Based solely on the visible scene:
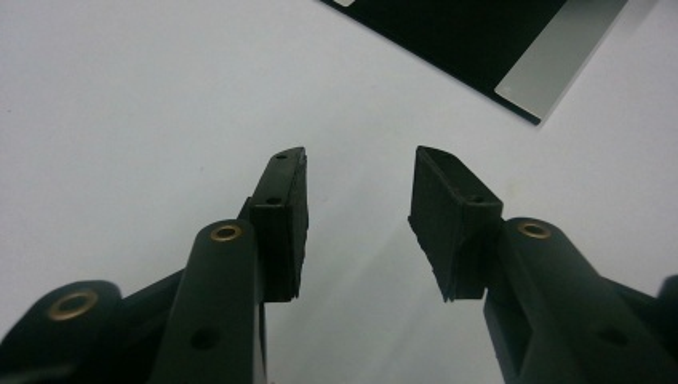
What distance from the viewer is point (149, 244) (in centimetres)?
15.5

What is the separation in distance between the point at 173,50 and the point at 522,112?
204 millimetres

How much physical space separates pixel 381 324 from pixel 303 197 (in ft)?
0.234

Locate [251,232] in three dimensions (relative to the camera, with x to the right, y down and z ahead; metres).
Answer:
(-0.019, 0.009, 0.076)

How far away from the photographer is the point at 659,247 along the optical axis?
155 millimetres

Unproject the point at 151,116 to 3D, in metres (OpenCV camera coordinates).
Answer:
(-0.100, -0.041, 0.186)

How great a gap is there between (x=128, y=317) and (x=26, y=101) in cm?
20.1

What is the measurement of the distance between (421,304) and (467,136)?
0.295ft

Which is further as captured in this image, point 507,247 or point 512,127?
point 512,127

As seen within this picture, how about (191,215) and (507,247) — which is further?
(191,215)

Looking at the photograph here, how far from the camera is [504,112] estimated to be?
0.187 m

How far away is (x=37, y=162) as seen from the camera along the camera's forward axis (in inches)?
6.83

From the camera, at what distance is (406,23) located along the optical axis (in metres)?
0.214

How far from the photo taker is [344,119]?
7.25 inches

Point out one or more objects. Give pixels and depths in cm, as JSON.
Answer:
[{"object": "panel", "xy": [462, 40], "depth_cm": 20.8}]

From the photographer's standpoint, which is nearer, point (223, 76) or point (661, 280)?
point (661, 280)

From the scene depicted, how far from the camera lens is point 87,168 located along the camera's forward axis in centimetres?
17.2

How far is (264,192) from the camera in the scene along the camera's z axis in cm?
8.4
